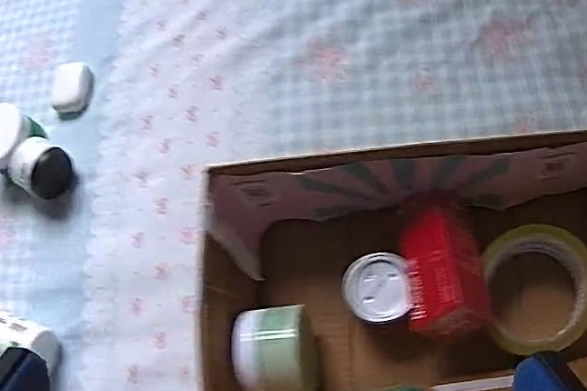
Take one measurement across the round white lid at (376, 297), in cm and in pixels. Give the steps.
Physical span ≈ 5.0 cm
Edges: (372, 254), (379, 322)
Apparent span = √((379 − 372)² + (322 − 254)²) = 68 px
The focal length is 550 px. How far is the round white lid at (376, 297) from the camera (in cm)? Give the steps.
Depth = focal length × physical span / apparent span = 550 × 5.0 / 68 = 40.4 cm
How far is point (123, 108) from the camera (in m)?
0.55
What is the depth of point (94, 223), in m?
0.52
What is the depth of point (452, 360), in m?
0.40
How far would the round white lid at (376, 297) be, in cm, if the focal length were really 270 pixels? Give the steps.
Depth = focal length × physical span / apparent span = 270 × 5.0 / 68 = 19.9 cm
